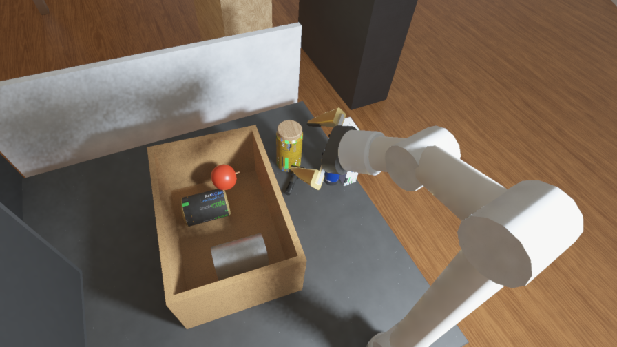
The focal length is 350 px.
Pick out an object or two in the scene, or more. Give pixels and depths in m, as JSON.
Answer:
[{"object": "mug", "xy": [239, 256], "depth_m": 0.729}, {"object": "bolt", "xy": [291, 184], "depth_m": 0.959}, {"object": "can", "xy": [204, 207], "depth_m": 0.839}, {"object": "jar", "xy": [288, 144], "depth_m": 0.908}]

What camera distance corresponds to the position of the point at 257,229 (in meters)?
0.887

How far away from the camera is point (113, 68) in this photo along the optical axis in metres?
0.887

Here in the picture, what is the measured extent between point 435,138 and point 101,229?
31.98 inches

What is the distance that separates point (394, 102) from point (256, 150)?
1497 millimetres

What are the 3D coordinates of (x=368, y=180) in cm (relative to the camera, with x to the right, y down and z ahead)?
(30.5, 3.7, 178.2)

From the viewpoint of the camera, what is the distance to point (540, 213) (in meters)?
0.284

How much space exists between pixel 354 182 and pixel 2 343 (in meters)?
0.791

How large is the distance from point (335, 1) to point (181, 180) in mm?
1407

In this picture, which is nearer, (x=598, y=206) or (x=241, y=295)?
(x=241, y=295)

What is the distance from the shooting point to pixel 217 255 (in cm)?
72.3

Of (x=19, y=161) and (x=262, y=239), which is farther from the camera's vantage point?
(x=19, y=161)

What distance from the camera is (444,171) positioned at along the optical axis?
392 millimetres

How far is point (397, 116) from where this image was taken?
208.8cm

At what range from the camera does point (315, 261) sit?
2.784 ft

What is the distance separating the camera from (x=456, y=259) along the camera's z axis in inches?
14.71

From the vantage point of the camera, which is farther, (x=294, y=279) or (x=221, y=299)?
(x=294, y=279)

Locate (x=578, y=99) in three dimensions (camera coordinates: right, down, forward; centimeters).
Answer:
(178.9, -49.1, 230.7)
